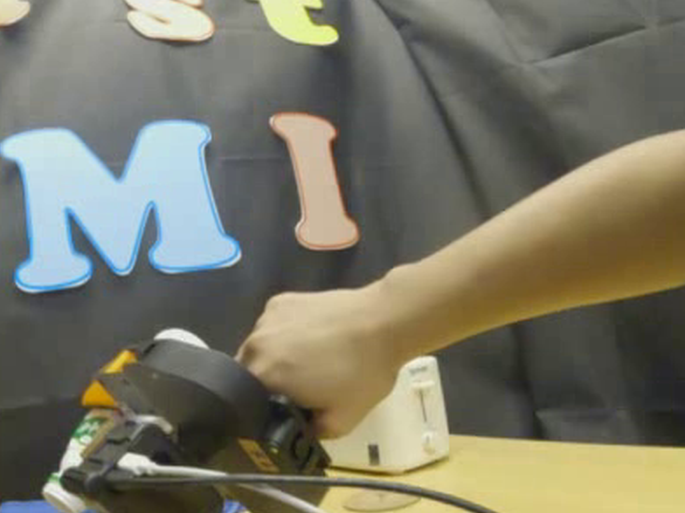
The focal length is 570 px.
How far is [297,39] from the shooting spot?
1321mm

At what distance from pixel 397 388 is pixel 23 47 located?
101.3cm

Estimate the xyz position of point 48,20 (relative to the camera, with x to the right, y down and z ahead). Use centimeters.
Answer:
(-56.1, -63.2, 101.1)

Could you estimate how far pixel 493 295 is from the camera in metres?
0.317

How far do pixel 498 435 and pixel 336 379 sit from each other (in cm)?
84.0

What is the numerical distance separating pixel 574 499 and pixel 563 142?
798 mm

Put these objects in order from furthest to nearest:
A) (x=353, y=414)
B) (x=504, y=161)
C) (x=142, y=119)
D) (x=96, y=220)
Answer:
(x=504, y=161) > (x=142, y=119) > (x=96, y=220) > (x=353, y=414)

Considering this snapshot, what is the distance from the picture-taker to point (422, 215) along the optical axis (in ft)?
4.011

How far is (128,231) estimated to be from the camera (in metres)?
0.908

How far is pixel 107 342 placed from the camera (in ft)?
2.704

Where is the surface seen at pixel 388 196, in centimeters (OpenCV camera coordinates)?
(10.7, -15.1, 123.1)

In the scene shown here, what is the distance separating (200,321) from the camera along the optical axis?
919mm

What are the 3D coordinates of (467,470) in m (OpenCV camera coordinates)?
(0.197, 0.325, 0.737)

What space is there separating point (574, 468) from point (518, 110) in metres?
0.826

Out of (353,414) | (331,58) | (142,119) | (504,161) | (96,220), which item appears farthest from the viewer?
(331,58)

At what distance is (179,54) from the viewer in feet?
3.704

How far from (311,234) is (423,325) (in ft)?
2.579

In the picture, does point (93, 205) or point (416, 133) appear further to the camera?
point (416, 133)

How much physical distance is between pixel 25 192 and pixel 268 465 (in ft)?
2.591

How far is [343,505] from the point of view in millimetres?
631

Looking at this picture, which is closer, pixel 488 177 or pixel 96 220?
pixel 96 220

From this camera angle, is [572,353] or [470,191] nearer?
[572,353]

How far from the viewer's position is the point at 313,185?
1.148m
